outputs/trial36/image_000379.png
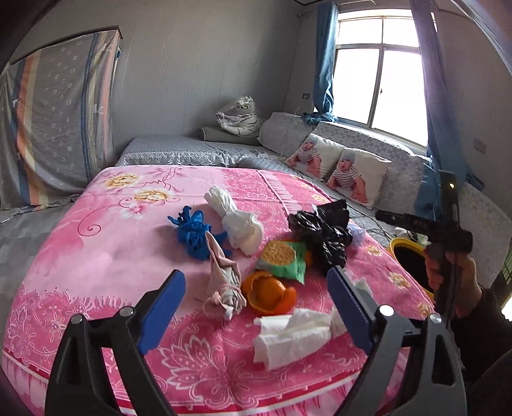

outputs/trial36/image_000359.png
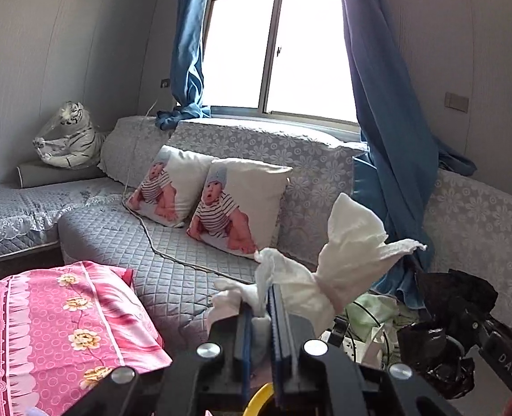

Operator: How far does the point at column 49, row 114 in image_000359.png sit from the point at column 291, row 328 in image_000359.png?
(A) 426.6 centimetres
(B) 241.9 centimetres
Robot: B
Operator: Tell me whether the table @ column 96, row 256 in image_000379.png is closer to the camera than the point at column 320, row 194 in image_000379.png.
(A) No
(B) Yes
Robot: B
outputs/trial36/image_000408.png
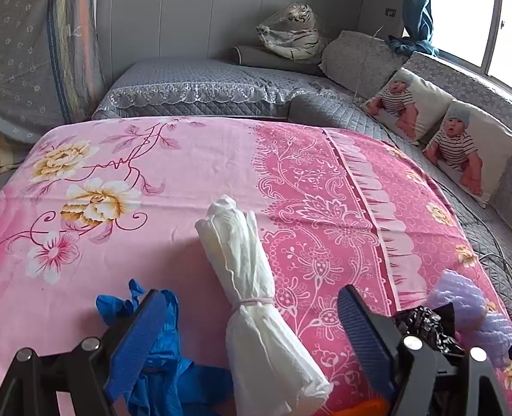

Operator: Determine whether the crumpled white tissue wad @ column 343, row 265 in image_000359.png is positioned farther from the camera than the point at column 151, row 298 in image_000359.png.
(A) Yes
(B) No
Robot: B
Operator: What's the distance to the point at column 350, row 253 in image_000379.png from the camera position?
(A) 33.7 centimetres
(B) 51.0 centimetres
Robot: A
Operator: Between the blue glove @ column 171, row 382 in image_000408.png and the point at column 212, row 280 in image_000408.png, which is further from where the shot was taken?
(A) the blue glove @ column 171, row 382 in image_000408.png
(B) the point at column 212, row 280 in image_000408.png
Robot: B
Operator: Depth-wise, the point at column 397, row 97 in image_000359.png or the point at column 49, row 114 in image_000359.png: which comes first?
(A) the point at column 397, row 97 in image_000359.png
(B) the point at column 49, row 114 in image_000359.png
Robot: A
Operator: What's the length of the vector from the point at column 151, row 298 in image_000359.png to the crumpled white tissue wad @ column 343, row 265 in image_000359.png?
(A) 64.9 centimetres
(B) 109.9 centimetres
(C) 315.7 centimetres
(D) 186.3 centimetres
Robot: A
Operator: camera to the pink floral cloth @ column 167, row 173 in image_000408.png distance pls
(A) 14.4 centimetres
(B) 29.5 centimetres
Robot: B
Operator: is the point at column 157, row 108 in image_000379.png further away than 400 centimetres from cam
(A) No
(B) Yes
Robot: A
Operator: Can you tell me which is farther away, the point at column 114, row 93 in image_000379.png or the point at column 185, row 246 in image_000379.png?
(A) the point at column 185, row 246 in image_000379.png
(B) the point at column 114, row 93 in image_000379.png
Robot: B
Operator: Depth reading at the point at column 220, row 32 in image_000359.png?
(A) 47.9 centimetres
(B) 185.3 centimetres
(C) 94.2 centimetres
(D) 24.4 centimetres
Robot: B
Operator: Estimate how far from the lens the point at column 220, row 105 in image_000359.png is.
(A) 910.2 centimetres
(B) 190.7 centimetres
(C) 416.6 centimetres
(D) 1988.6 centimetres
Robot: B
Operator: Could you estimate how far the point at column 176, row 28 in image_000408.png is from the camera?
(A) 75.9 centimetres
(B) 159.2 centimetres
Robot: B
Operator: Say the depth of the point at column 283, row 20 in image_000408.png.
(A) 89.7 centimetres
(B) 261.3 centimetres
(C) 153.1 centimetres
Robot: C
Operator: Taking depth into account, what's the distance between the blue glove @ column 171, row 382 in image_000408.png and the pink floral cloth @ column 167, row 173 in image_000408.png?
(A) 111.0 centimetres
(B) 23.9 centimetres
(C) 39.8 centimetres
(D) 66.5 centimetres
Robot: B
